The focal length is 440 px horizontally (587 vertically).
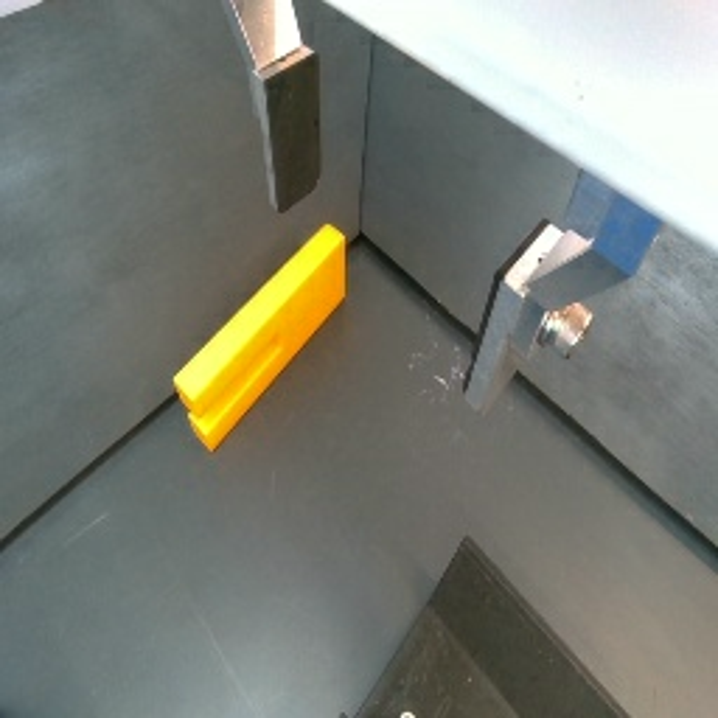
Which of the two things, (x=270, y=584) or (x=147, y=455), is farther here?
(x=147, y=455)

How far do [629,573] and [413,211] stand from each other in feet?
0.844

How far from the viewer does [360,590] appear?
272 mm

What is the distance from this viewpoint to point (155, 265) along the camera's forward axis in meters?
0.318

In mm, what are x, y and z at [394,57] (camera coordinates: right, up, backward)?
(40, 208, -397)

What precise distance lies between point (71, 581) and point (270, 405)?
152 millimetres

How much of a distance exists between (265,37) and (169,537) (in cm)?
23.9

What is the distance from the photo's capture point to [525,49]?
0.067m

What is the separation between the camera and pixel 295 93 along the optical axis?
0.151 m

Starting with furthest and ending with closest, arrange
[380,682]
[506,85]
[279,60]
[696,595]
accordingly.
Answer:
[696,595] → [380,682] → [279,60] → [506,85]

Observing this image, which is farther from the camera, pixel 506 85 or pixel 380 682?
pixel 380 682

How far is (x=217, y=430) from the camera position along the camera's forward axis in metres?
0.308

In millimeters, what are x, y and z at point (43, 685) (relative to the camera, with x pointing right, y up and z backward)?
(-174, -138, -247)

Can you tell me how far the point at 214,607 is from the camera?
26.7 centimetres

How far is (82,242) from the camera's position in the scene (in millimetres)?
294

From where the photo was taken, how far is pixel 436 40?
0.251ft

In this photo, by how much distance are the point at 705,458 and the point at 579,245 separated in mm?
263

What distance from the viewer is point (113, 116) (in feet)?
0.986

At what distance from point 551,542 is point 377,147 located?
286 millimetres

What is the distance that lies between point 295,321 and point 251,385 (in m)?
0.050

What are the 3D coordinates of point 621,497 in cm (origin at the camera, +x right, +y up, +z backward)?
(18.7, -7.0, -30.0)

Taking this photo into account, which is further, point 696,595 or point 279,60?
point 696,595

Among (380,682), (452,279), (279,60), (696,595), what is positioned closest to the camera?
(279,60)
